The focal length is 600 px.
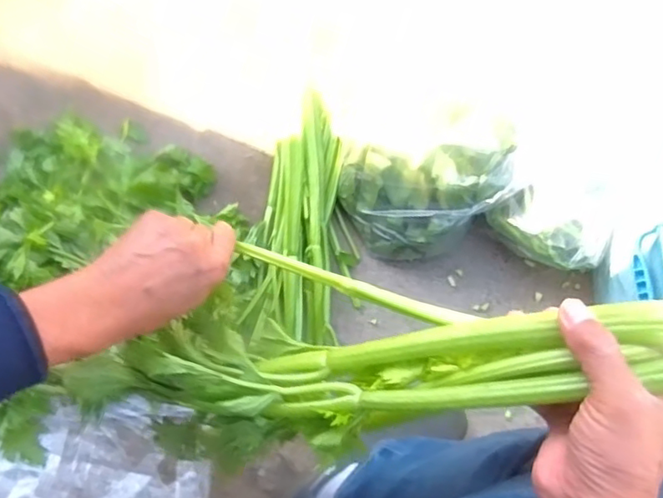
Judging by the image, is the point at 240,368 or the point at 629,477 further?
the point at 240,368

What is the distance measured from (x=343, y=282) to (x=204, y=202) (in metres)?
0.526

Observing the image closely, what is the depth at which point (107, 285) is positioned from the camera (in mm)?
431

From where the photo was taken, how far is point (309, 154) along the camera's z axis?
0.893 meters

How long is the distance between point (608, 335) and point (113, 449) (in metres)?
0.694

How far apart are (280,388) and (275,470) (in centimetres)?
44.8

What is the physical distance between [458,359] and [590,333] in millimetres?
90

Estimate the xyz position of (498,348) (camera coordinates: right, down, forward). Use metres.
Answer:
(0.110, 0.066, 0.405)

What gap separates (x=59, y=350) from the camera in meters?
0.407

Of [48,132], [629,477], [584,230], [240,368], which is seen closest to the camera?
[629,477]

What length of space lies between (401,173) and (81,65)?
1.914ft

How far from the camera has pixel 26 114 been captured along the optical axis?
0.962 meters

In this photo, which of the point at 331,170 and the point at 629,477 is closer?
the point at 629,477

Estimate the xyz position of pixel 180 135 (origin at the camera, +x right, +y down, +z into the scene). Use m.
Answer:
(-0.252, -0.189, 0.984)

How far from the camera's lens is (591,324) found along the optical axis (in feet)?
1.188

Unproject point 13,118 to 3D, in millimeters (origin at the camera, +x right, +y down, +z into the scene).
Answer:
(-522, -215, 954)

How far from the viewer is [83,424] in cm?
81.5

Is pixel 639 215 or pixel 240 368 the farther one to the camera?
pixel 639 215

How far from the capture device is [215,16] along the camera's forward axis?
1.044m

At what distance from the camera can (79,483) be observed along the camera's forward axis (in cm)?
79.4

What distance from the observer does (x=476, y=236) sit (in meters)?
0.959

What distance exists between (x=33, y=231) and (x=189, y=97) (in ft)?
1.185

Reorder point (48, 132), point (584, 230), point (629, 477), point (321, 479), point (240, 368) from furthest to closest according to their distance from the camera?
point (48, 132) > point (584, 230) > point (321, 479) > point (240, 368) > point (629, 477)
